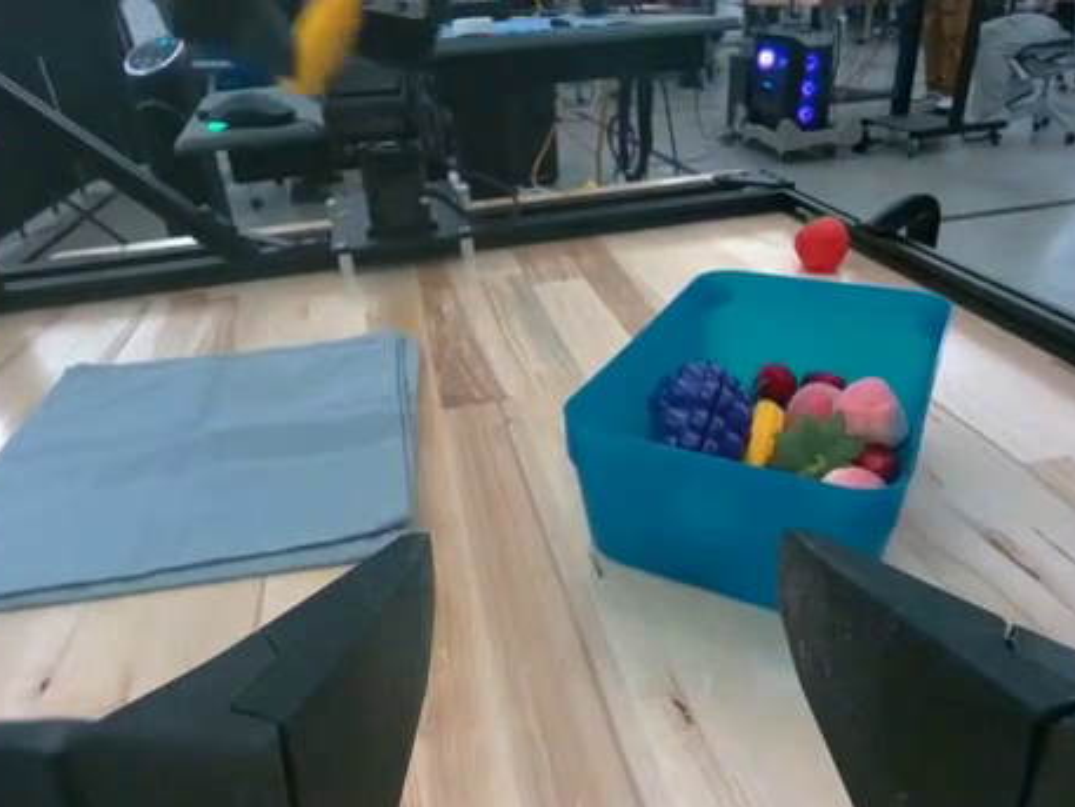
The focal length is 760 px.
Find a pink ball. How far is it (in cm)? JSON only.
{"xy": [869, 403], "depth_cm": 33.8}
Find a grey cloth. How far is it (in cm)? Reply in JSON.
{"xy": [210, 469], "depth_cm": 39.8}
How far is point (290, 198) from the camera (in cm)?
100.8
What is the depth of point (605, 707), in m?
0.26
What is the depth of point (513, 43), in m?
1.03
